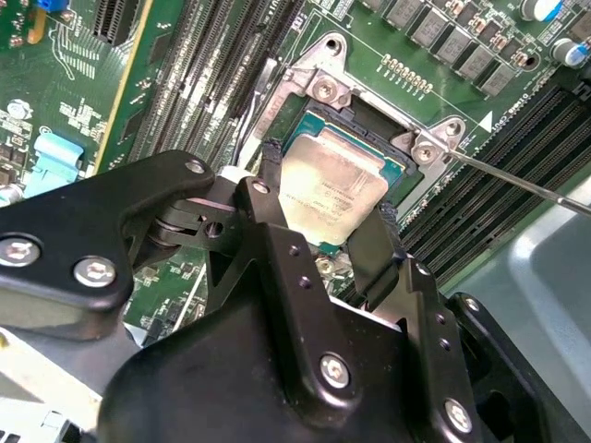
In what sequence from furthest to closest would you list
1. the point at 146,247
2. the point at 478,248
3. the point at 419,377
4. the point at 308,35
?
the point at 478,248 > the point at 308,35 > the point at 146,247 > the point at 419,377

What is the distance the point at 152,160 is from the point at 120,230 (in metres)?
0.031

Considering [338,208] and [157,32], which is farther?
[338,208]

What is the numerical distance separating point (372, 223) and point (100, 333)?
10.9 centimetres

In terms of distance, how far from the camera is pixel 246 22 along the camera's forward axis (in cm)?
12.1

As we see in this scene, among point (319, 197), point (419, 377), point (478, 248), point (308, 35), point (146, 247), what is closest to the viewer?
point (419, 377)

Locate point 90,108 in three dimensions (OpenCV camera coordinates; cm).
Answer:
(-7.9, -4.4, 14.2)

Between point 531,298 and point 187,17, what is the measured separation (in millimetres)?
171

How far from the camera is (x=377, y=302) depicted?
12.3cm

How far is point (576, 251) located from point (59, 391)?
176 millimetres

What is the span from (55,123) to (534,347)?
0.688 feet

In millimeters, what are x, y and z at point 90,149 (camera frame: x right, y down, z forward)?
(-85, -29, 153)

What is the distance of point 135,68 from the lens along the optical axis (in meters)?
0.105

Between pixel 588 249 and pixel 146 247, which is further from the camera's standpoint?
pixel 588 249

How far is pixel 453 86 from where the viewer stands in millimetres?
132

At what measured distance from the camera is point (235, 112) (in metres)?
0.139

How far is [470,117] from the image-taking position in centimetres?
13.8

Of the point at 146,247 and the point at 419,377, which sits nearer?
the point at 419,377

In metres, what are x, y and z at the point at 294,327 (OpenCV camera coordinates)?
(0.000, 0.019, 0.066)

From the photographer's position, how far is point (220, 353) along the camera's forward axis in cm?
6.2

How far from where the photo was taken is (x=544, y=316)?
0.474 ft

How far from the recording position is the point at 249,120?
0.139 meters

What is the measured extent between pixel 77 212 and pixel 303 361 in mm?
51
